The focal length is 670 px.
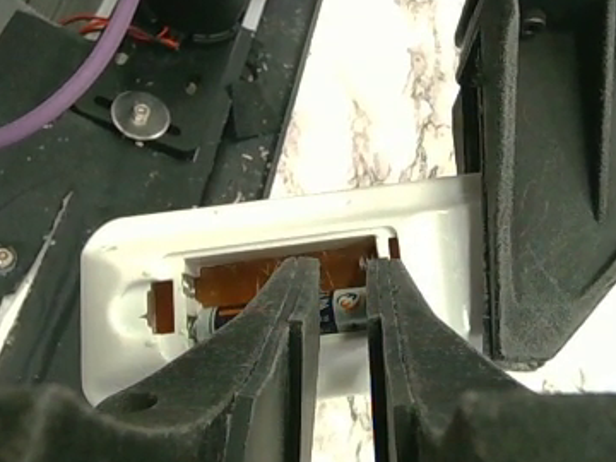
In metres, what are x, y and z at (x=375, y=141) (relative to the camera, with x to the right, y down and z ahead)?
(0.044, -0.058, 0.427)

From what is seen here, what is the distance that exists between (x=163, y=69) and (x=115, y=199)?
8.3 centimetres

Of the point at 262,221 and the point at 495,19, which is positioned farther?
the point at 262,221

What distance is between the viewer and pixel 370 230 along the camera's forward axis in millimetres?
156

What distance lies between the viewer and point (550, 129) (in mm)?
141

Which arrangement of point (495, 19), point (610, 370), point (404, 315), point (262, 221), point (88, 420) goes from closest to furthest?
point (88, 420) < point (404, 315) < point (495, 19) < point (262, 221) < point (610, 370)

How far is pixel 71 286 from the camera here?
1.035ft

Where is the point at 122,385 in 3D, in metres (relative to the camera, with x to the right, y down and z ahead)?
(-0.041, 0.034, 0.157)

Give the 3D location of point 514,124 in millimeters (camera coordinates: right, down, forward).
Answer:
(43, -22, 137)

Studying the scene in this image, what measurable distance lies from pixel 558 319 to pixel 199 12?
295 mm

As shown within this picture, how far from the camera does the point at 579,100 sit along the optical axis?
142 millimetres

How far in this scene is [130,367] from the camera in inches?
6.19

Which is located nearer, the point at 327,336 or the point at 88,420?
the point at 88,420

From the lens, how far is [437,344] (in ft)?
0.303

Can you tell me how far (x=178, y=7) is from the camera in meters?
0.369

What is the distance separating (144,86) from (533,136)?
0.272m

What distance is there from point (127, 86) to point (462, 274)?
0.265 metres

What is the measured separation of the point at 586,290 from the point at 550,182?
24 mm

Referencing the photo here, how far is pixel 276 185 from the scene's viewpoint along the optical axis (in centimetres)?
38.3

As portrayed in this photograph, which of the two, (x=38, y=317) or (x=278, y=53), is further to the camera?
(x=278, y=53)

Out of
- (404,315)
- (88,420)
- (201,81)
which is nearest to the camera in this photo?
(88,420)

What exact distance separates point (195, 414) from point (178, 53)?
34.3 centimetres

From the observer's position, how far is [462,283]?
0.150m
